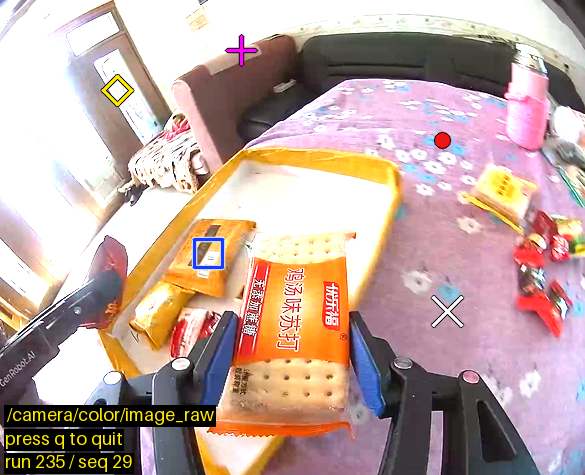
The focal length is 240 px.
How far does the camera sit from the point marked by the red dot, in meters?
0.282
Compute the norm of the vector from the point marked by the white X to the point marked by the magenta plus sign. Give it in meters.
1.605
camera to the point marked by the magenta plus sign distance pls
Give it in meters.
1.140
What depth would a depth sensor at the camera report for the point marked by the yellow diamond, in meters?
1.967
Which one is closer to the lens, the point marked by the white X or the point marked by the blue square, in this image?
point marked by the white X
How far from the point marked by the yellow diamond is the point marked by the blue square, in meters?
3.215
